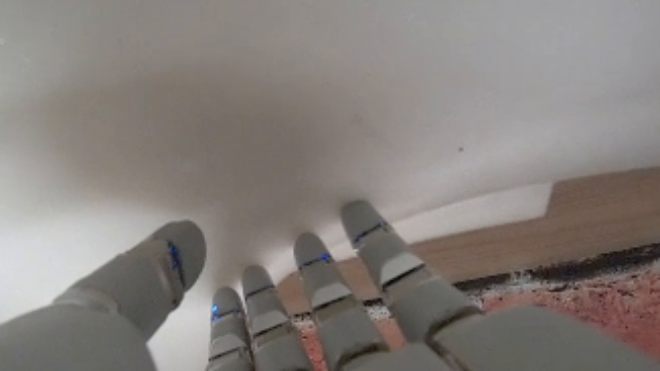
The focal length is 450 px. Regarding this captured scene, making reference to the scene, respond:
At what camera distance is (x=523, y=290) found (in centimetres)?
38.2

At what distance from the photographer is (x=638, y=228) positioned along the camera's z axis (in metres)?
0.341

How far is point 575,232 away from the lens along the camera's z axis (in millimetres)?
331

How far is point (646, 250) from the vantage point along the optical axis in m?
0.379

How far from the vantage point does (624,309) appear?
0.364 m
